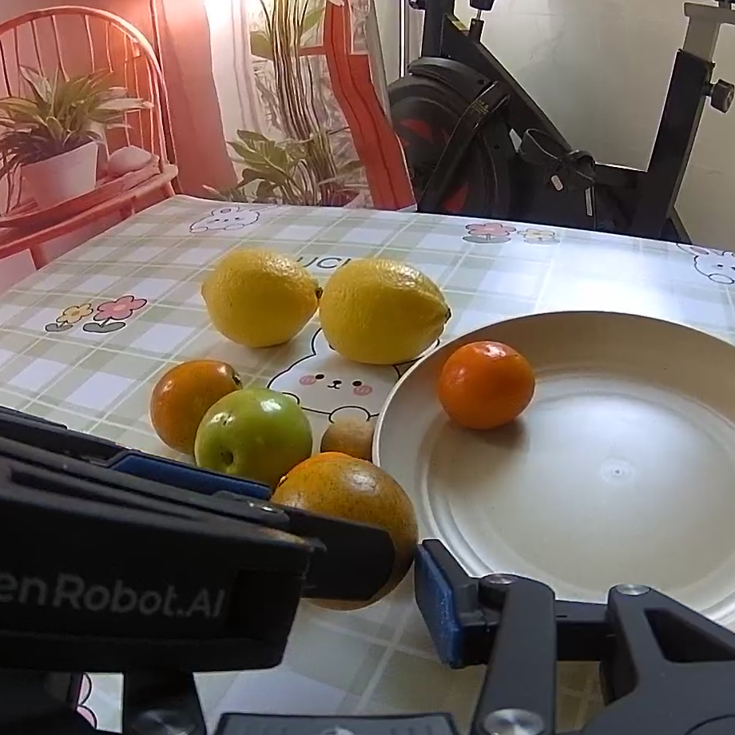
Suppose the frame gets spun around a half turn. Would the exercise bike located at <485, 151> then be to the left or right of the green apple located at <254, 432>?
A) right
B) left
B
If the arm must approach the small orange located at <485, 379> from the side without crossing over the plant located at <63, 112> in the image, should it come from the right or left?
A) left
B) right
B
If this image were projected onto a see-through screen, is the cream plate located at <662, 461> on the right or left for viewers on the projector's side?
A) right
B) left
A
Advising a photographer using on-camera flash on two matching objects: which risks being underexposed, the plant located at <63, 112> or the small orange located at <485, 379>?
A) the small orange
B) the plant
B
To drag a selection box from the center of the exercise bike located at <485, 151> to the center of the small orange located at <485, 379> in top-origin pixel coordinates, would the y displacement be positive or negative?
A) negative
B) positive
B
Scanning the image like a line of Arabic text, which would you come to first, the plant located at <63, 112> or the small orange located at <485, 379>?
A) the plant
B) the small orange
B
